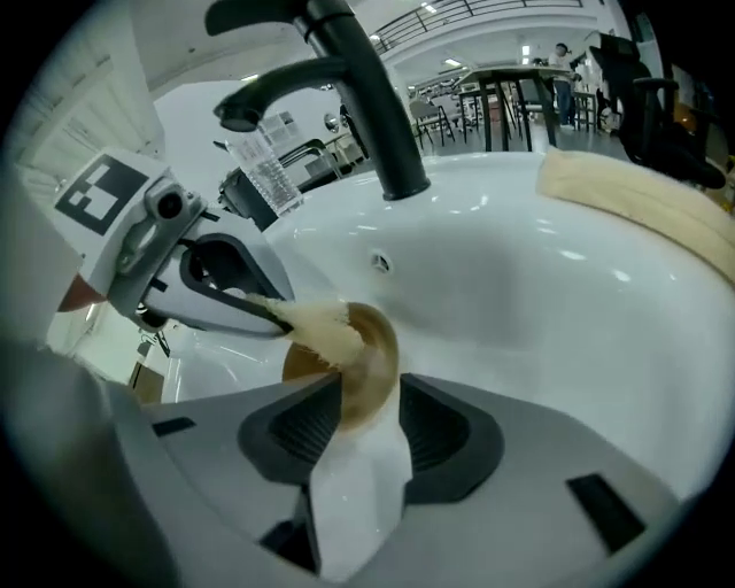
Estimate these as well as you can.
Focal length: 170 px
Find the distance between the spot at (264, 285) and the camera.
Its depth is about 12.1 centimeters.
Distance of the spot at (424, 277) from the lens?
13.3 centimeters from the camera.
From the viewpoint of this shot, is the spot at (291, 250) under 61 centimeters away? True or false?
true
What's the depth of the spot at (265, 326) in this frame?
Estimated at 11.1 centimeters.
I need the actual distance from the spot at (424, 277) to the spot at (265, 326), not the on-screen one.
Around 12.4 centimeters.
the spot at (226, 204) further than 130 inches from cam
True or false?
false
